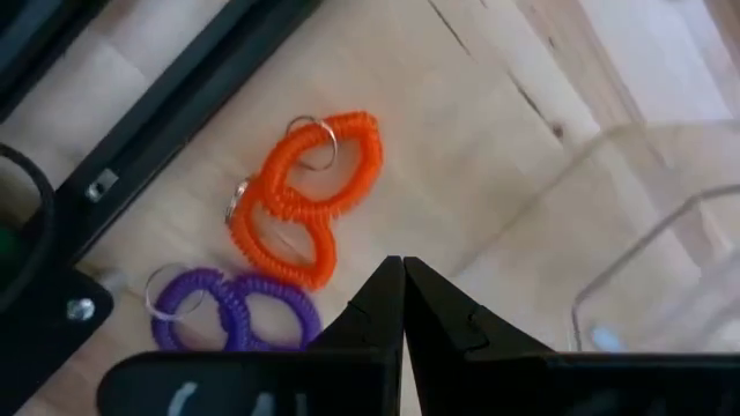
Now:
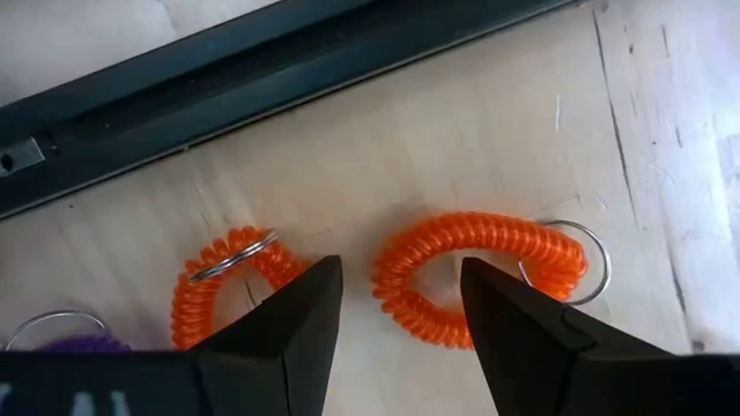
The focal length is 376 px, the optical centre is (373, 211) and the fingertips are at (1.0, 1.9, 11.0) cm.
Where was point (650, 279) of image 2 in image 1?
[506, 100]
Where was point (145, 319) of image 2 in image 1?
[220, 256]
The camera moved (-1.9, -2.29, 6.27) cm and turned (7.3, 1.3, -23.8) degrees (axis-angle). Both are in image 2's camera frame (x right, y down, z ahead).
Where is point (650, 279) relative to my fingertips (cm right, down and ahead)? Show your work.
Same point in image 1: (506, 100)
Lens distortion: small
With the camera's turn undone = (506, 100) rotated by (-7.3, -1.3, 23.8) degrees = (517, 209)
Parallax in x = 517 - 650 = -133 px
Pixels from centre = 517 - 373 = 144 px
Depth = (focal length * move right - pixels from centre * move ahead) / parallax = (376 * (-1.9) - 144 * 6.27) / (-133) = (-714.4 - 902.88) / (-133) = -1617.28 / (-133) = 12.2 cm
Right of the camera = (x - centre x) * depth / focal length = (650 - 373) * 12.2 / 376 = 9.0 cm
Down from the camera = (y - centre y) * depth / focal length = (279 - 211) * 12.2 / 376 = 2.2 cm
Offset = (right, down, depth) - fingertips = (9.0, 2.2, 12.2) - (1.0, 1.9, 11.0) = (8.0, 0.3, 1.2) cm
Is that point where the fingertips would close? no
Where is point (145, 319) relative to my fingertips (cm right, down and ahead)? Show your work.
Same point in image 1: (220, 256)
Lens distortion: small
With the camera's turn undone = (220, 256) rotated by (-7.3, -1.3, 23.8) degrees = (193, 235)
Parallax in y = 235 - 319 = -84 px
Pixels from centre = 235 - 211 = 24 px
Depth = (focal length * move down - pixels from centre * move ahead) / parallax = (376 * (-2.29) - 24 * 6.27) / (-84) = (-861.04 - 150.48) / (-84) = -1011.52 / (-84) = 12.0 cm
Right of the camera = (x - centre x) * depth / focal length = (145 - 373) * 12.0 / 376 = -7.3 cm
Down from the camera = (y - centre y) * depth / focal length = (319 - 211) * 12.0 / 376 = 3.4 cm
Offset = (right, down, depth) - fingertips = (-7.3, 3.4, 12.0) - (1.0, 1.9, 11.0) = (-8.3, 1.5, 1.0) cm
Is that point where the fingertips would close? no
